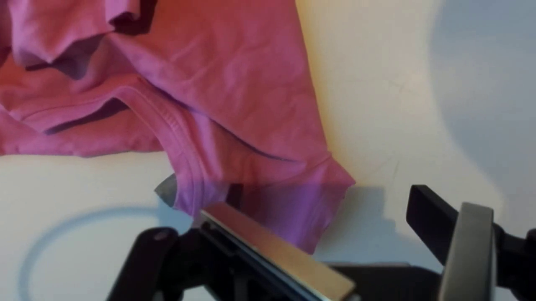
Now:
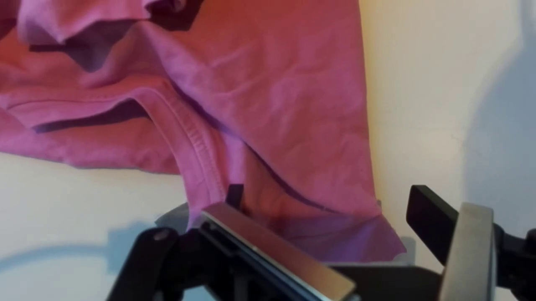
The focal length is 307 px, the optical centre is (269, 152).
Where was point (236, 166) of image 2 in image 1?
[206, 137]
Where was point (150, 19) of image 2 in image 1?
[115, 31]
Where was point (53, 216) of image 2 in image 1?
[74, 197]
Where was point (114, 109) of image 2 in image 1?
[102, 107]
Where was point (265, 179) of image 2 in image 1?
[231, 144]
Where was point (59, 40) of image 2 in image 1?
[49, 61]
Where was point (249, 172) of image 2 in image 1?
[217, 141]
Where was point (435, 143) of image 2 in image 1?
[373, 91]
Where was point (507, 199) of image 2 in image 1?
[442, 128]
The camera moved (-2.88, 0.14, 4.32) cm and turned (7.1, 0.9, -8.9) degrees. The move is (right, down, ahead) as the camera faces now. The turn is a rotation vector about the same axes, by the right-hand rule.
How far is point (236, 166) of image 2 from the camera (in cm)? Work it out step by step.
Same point in image 1: (206, 137)
Lens distortion: small
With the camera's turn undone = (206, 137) rotated by (-7.1, -0.9, 8.9) degrees = (201, 165)
Shift in x = 201 - 236 = -35 px
Pixels from centre = 201 - 269 = -68 px
Depth = (focal length × move right - pixels from centre × move ahead) / shift = (307 × (-2.88) - (-68) × 4.32) / (-35) = (-884.16 - (-293.76)) / (-35) = -590.4 / (-35) = 16.9 cm
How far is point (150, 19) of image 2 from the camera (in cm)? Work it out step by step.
Same point in image 1: (115, 31)
Lens distortion: small
With the camera's turn undone = (115, 31) rotated by (-7.1, -0.9, 8.9) degrees = (133, 51)
Shift in y = 51 - 19 = 32 px
Pixels from centre = 51 - 152 = -101 px
Depth = (focal length × move down - pixels from centre × move ahead) / shift = (307 × 0.14 - (-101) × 4.32) / 32 = (42.98 - (-436.32)) / 32 = 479.3 / 32 = 15.0 cm
